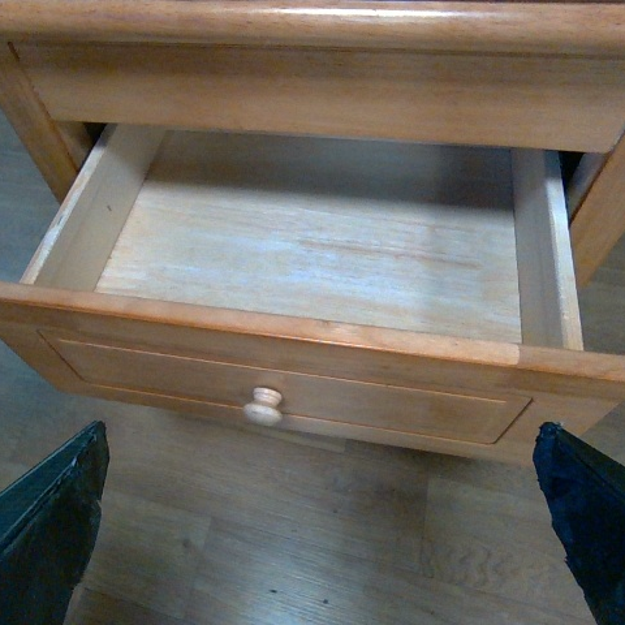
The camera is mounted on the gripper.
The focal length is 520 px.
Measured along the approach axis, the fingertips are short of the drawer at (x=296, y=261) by 31.7 centimeters.
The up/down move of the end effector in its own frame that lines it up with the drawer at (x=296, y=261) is 10.3 centimeters down.
